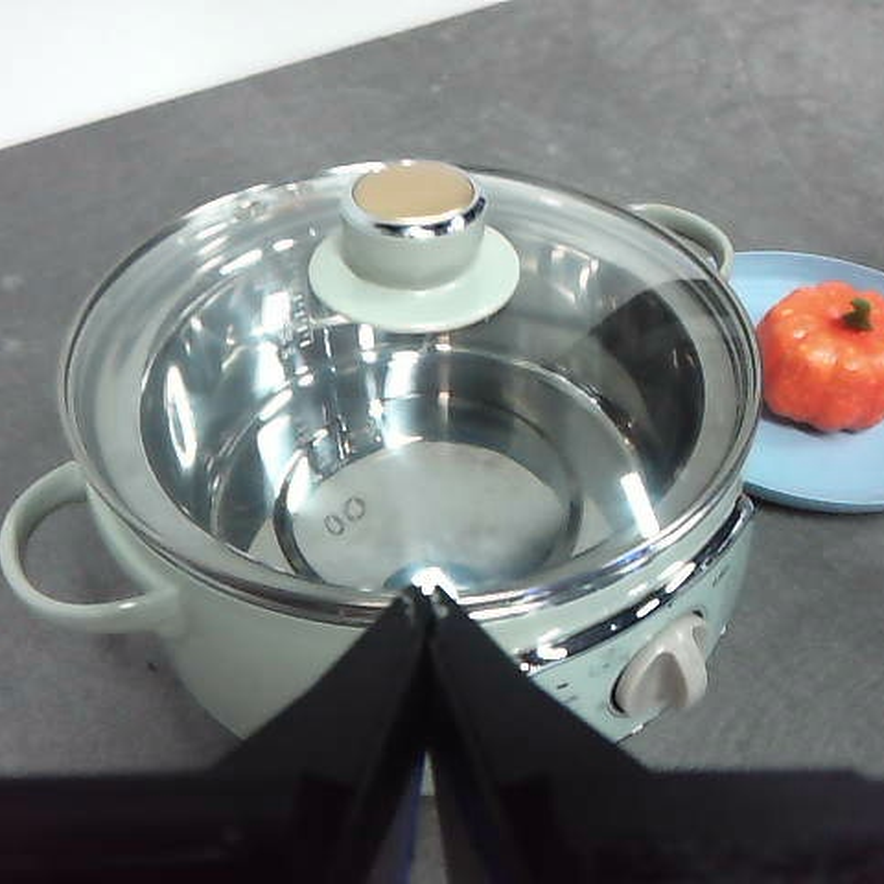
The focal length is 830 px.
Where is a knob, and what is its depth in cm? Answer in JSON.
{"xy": [662, 676], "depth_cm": 26.9}
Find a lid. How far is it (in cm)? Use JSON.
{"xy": [371, 428], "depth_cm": 36.0}
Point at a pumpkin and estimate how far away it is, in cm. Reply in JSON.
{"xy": [838, 345], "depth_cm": 41.2}
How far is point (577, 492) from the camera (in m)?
0.341
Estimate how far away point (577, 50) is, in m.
0.802
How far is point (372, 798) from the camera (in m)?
0.084
